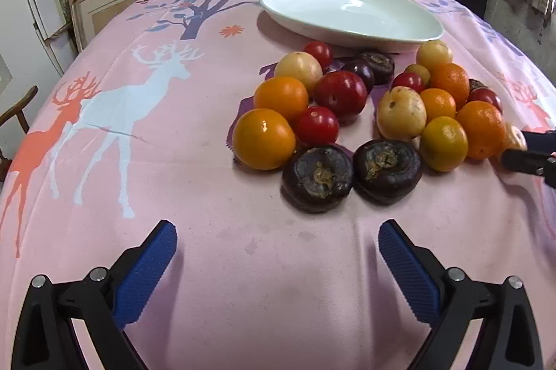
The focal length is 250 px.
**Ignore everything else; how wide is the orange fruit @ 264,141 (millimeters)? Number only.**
37

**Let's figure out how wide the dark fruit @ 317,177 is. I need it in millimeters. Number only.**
39

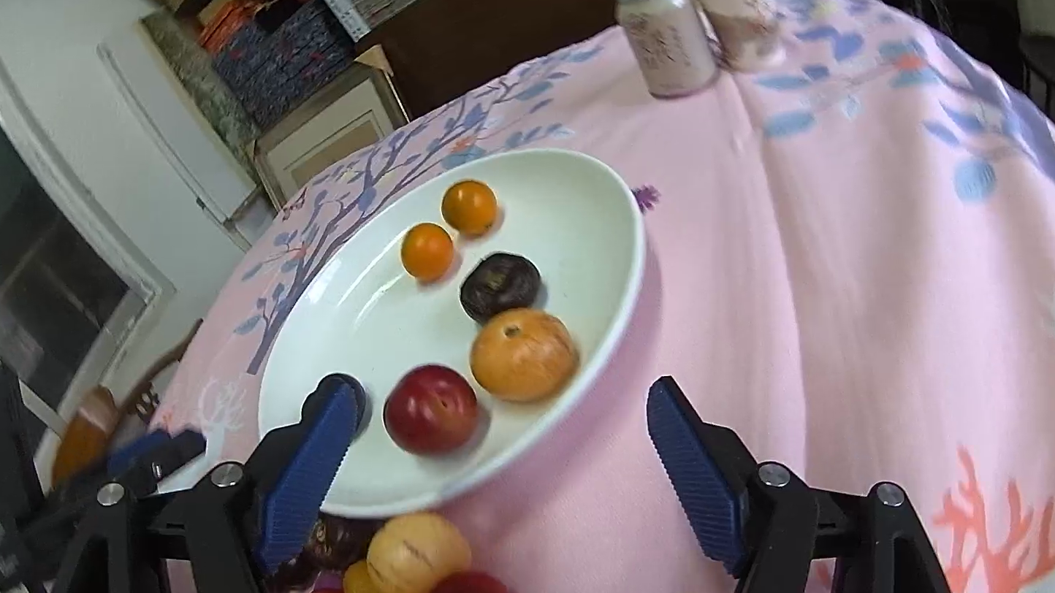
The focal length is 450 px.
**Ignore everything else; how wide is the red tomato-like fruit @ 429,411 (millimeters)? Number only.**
37

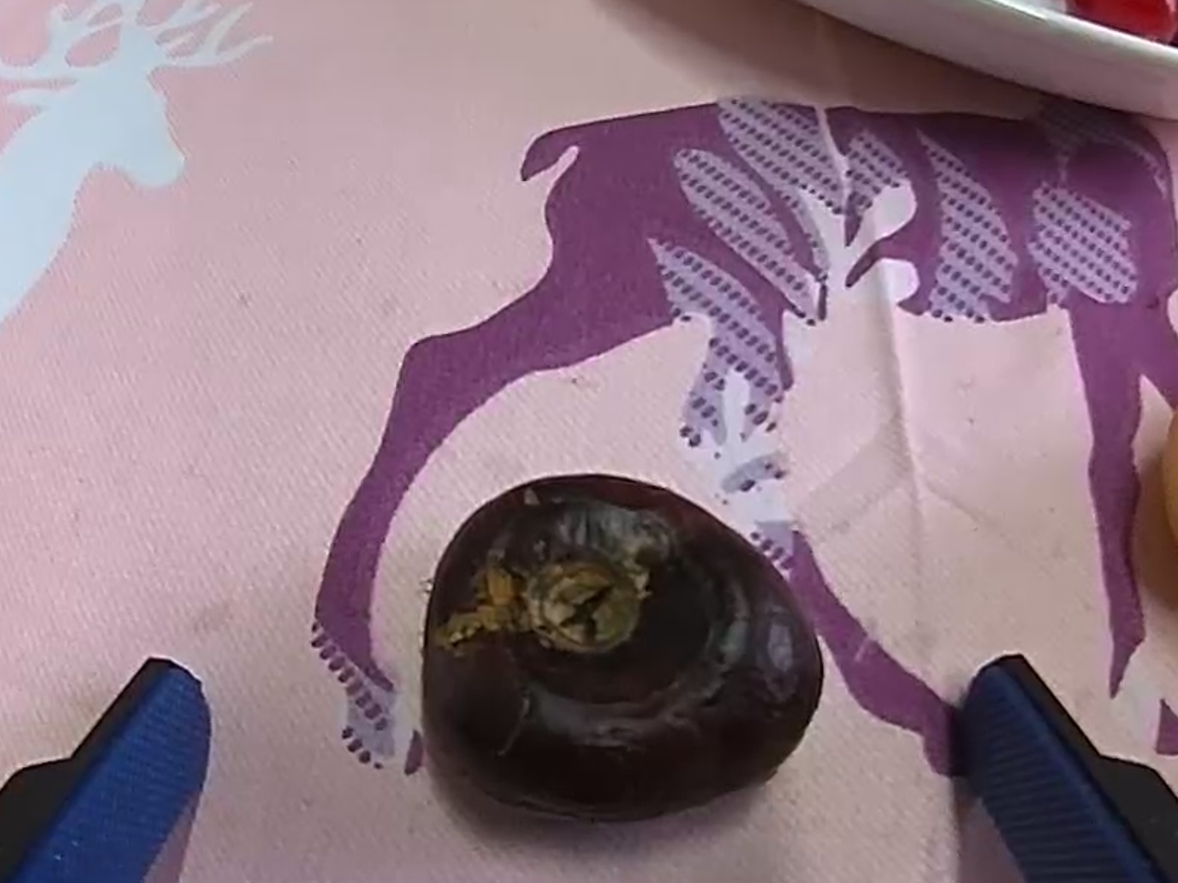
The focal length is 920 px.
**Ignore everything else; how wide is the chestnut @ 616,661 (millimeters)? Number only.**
45

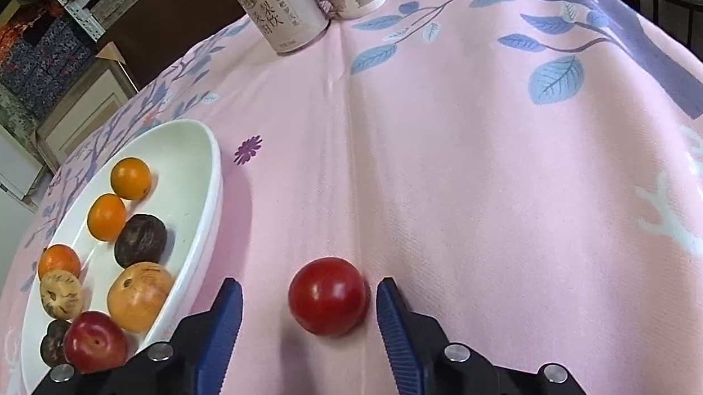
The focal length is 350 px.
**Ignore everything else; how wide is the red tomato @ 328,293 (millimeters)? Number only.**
29

